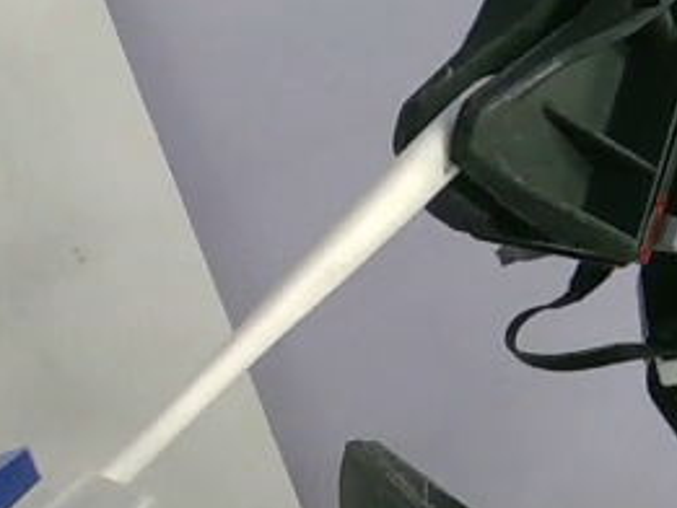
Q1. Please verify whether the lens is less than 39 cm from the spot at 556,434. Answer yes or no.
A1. No.

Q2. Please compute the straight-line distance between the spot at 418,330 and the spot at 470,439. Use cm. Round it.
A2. Approx. 10 cm.

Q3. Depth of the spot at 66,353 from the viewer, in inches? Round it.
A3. Approx. 27 in.

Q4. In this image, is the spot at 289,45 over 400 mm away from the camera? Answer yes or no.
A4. Yes.

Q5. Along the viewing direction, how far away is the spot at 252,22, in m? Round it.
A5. Approx. 0.90 m.

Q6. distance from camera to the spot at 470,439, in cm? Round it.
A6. Approx. 90 cm.

